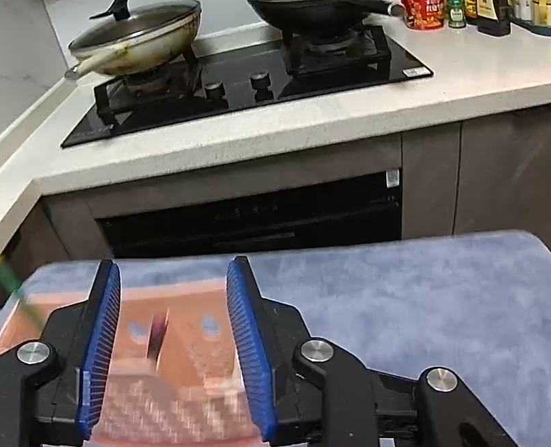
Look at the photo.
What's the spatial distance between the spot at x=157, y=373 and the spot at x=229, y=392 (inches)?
2.1 in
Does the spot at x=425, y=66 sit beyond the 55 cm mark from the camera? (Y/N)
Y
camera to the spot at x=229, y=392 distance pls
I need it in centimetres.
26.3 cm
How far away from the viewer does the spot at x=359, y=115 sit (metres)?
0.664 m
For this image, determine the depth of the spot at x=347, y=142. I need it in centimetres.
69.9 cm
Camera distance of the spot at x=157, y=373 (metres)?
0.239 m
